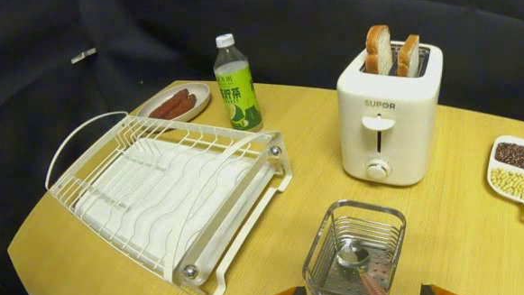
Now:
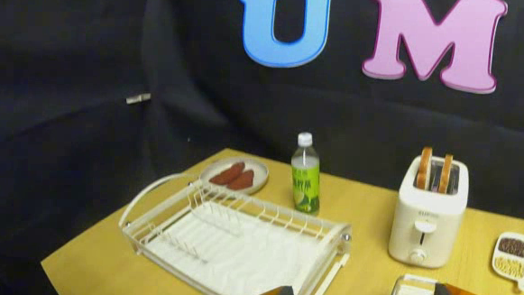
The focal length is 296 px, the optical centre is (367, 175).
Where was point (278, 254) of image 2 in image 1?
[202, 184]
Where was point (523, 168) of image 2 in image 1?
[518, 64]
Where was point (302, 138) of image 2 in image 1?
[221, 39]
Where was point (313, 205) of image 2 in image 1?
[250, 119]
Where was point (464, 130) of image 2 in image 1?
[436, 15]
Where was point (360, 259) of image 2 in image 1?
[305, 181]
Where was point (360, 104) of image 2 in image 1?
[306, 1]
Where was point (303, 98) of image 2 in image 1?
[243, 8]
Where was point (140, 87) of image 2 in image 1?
[84, 44]
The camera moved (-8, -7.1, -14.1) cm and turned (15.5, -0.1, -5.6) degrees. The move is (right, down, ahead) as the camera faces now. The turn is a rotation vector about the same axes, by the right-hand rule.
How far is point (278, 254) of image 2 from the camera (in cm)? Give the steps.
Same point in image 1: (202, 184)
Lens distortion: too large to triangulate
Depth ≈ 51.9 cm
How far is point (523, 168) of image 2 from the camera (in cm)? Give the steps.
Same point in image 1: (518, 64)
Lens distortion: too large to triangulate
Depth ≈ 75.8 cm
